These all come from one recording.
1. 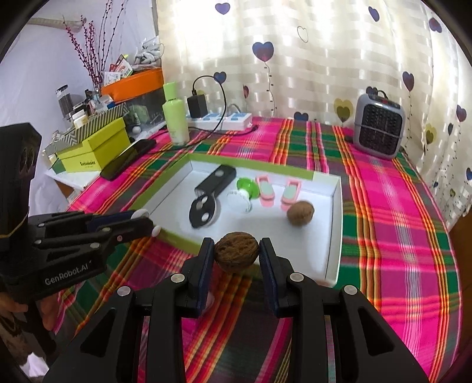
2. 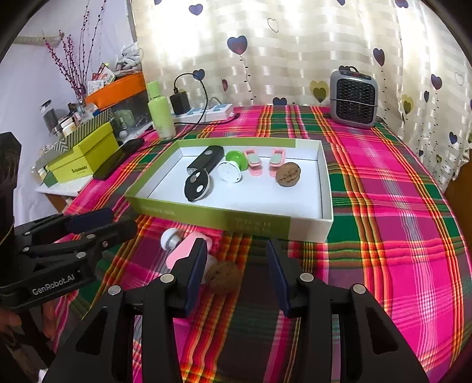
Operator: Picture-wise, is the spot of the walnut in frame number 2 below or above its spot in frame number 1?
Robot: Above
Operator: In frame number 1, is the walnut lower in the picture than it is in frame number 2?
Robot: Yes
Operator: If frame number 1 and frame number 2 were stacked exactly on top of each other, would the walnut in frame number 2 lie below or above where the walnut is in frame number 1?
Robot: Above
